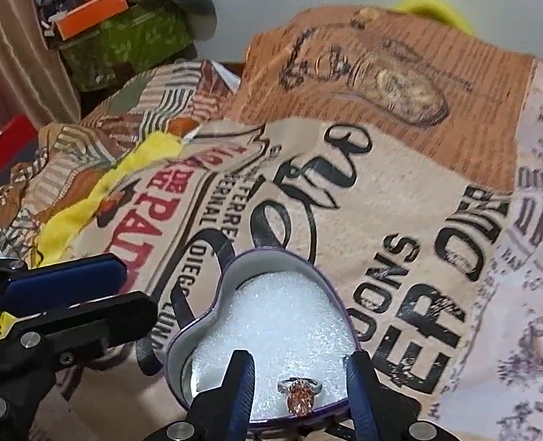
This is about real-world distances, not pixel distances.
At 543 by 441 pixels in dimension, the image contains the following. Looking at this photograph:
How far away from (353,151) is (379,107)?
4.56 inches

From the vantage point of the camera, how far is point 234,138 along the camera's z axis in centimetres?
41.9

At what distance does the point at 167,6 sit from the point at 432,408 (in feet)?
5.512

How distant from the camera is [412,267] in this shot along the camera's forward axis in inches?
8.29

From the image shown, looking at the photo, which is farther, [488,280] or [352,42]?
[352,42]

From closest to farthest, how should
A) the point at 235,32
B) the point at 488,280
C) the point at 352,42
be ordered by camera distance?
the point at 488,280
the point at 352,42
the point at 235,32

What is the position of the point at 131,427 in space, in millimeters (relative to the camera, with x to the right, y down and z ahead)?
(-82, 113, 171)

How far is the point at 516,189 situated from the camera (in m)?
0.269

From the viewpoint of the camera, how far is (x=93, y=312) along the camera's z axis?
10.8cm

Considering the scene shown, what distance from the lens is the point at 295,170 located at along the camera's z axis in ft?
1.002

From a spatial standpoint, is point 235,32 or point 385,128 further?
point 235,32

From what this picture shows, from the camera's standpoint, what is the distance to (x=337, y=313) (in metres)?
0.184

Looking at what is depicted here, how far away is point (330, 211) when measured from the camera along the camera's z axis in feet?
0.799

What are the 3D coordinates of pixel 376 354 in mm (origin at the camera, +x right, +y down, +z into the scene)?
(60, 76, 191)

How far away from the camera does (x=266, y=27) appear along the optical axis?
137.6 centimetres

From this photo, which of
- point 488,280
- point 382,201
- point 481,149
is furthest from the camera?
point 481,149

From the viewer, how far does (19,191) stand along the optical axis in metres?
0.713

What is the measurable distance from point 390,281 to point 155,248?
0.163 metres

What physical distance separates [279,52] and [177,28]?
1.273m

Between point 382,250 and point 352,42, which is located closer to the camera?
point 382,250

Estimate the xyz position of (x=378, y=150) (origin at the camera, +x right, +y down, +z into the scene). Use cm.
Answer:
(9.0, -6.2, 29.8)

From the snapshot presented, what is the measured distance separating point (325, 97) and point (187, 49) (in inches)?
58.46

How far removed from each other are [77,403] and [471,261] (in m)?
0.261
